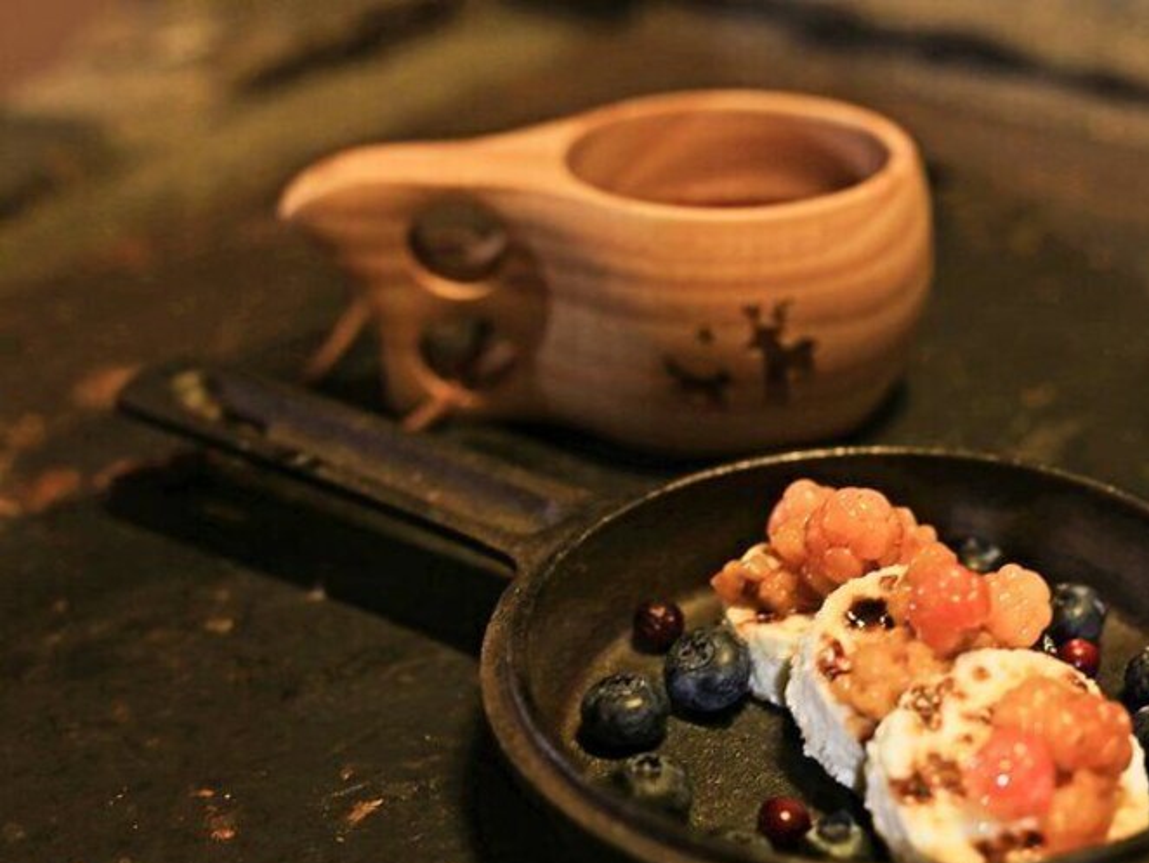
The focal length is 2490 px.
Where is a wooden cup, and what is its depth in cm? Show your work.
Location: (639, 268)
Endpoints: (285, 216), (931, 268)
Apparent size = sqrt((931 - 285)^2 + (268 - 216)^2) = 648 px
True size: about 13.3 cm
Distance = focal length * true size / apparent size = 2490 * 13.3 / 648 = 51.1 cm
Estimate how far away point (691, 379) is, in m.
0.503
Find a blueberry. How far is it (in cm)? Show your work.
Location: (625, 714)
Endpoints: (584, 721), (669, 705)
Apparent size = sqrt((669 - 584)^2 + (721 - 705)^2) = 86 px
True size: about 1.5 cm
Distance = focal length * true size / apparent size = 2490 * 1.5 / 86 = 43.4 cm
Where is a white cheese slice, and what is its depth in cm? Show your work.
Location: (958, 740)
Endpoints: (865, 792), (1132, 740)
Apparent size = sqrt((1132 - 865)^2 + (792 - 740)^2) = 272 px
True size: about 4.3 cm
Distance = focal length * true size / apparent size = 2490 * 4.3 / 272 = 39.4 cm
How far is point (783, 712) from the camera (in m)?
0.441
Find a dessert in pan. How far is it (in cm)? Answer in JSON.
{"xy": [908, 693], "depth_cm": 40.5}
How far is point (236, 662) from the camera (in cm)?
46.9
